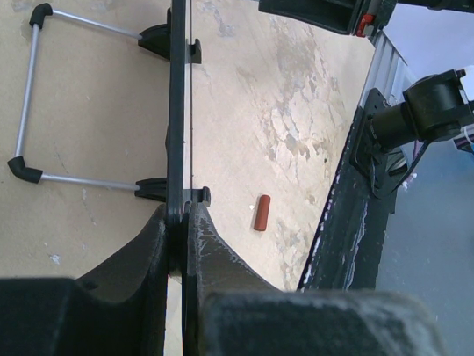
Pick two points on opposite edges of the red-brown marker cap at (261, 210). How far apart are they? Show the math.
Physical size ≈ 4.3 cm
Opposite edges: (258, 231), (265, 194)
Size in the image = √((265 − 258)² + (231 − 194)²) = 38 px
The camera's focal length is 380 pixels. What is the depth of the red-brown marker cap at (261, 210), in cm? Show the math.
Depth = focal length × physical size ÷ size in the image = 380 × 4.3 ÷ 38 = 43.0 cm
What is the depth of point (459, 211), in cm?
72.3
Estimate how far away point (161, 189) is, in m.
0.336
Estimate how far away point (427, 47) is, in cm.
77.4
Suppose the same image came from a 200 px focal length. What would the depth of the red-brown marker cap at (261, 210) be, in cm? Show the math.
Depth = focal length × physical size ÷ size in the image = 200 × 4.3 ÷ 38 = 22.6 cm
